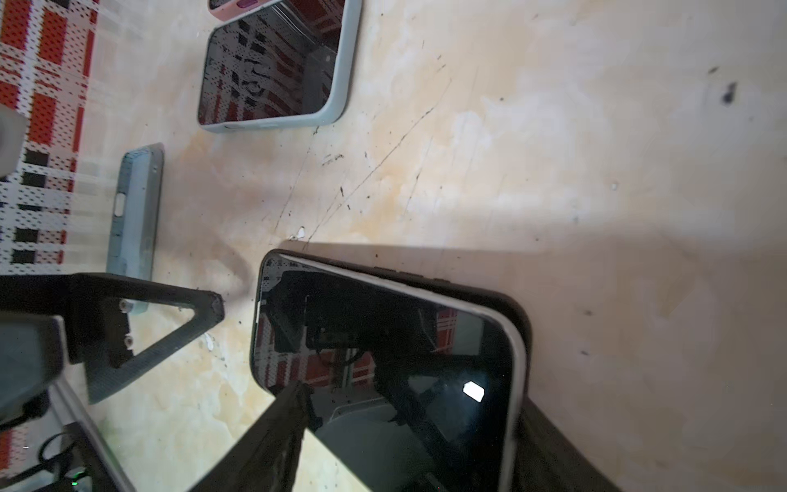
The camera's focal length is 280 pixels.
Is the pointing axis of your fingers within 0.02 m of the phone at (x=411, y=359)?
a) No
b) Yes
b) Yes

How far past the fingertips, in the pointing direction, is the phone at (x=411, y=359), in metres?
0.010 m

